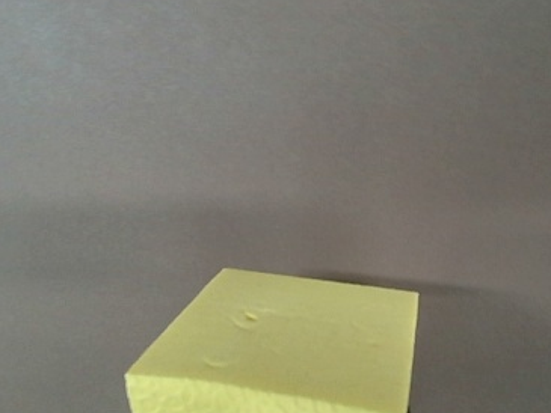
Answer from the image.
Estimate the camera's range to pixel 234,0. 21.2 cm
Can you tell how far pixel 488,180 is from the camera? 20.0 cm
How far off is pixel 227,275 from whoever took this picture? 17.5 cm
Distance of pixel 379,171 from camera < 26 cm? Yes
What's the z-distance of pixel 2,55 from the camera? 23.4 cm
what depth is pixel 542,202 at 19.7 cm
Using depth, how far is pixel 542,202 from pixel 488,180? 2.0 cm
